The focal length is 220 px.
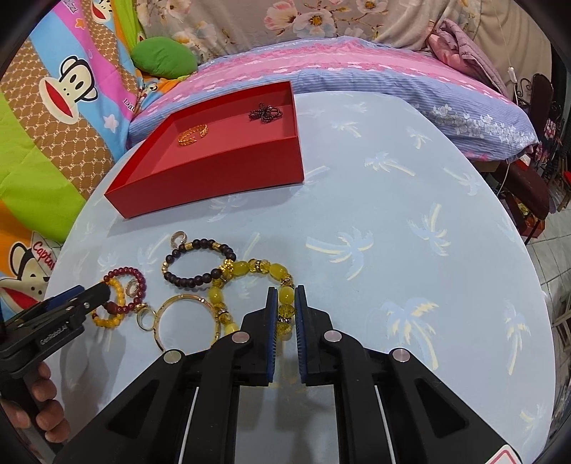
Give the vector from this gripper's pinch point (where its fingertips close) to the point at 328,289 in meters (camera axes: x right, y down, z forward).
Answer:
(0.028, -0.003, 0.017)

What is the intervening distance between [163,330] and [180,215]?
0.124 meters

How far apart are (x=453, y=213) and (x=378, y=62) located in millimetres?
600

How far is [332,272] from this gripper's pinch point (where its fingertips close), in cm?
4.2

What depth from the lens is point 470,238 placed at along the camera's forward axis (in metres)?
0.142

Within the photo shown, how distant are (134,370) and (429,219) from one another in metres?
0.282

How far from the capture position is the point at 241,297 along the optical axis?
15.4cm

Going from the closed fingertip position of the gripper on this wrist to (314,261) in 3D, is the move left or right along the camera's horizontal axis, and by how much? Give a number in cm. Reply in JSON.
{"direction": "right", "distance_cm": 1.9}

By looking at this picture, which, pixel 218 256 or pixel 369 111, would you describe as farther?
pixel 369 111

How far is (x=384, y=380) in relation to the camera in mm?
62

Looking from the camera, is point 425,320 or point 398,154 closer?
point 425,320

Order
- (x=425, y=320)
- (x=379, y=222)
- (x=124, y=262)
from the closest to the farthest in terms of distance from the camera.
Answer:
(x=425, y=320), (x=379, y=222), (x=124, y=262)

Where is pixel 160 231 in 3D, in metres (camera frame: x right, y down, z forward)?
(-0.137, -0.010, 0.212)

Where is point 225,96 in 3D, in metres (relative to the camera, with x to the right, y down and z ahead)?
(-0.111, -0.259, 0.327)

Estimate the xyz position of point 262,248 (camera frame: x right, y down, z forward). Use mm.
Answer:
(-20, 7, 176)

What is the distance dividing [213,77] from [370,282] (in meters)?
0.760

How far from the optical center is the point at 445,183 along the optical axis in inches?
7.16

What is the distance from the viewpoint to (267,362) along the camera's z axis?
0.068 meters

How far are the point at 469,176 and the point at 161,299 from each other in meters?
0.343

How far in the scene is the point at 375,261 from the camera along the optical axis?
5.95 inches

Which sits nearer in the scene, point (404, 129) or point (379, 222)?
point (379, 222)

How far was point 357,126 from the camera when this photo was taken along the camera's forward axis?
0.869ft

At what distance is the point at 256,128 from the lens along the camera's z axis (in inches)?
12.06

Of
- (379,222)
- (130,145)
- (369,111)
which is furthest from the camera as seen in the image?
(130,145)

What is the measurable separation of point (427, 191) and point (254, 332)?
0.197 meters

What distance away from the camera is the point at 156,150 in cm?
30.6

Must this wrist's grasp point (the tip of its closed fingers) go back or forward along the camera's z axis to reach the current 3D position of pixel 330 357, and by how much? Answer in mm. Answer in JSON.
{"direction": "back", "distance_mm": 58}
